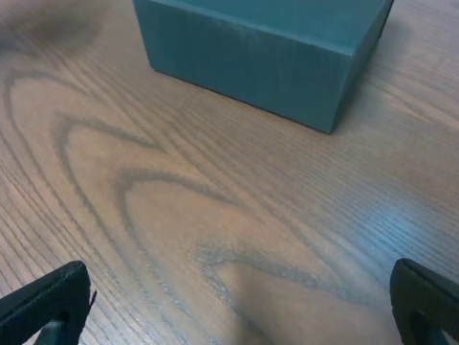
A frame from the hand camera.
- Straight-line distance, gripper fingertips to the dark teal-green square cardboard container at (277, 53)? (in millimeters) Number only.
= 190
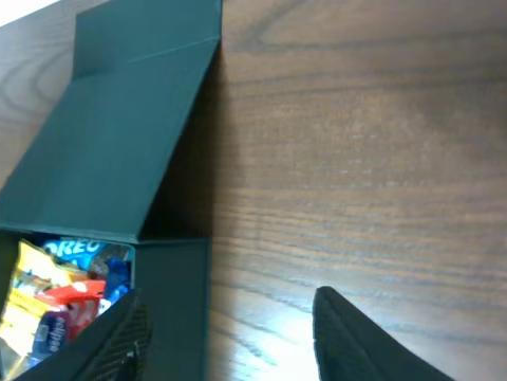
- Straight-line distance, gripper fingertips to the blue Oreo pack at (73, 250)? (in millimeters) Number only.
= 234
